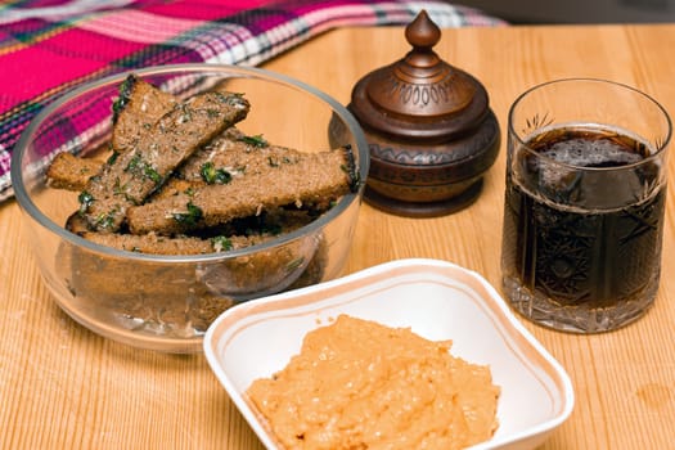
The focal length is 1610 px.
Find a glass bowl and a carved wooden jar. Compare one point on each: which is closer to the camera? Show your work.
Glass bowl: pixel (181, 280), depth ≈ 73.2 cm
Carved wooden jar: pixel (426, 130), depth ≈ 83.2 cm
Compare the depths: 73.2 < 83.2
Closer to the camera: glass bowl
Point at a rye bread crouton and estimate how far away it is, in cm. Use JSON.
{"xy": [251, 192], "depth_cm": 75.9}
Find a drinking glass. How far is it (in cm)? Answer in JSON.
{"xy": [584, 205], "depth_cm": 73.1}
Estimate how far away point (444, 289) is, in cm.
76.1
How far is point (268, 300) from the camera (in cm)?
73.7
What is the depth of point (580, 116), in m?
0.805
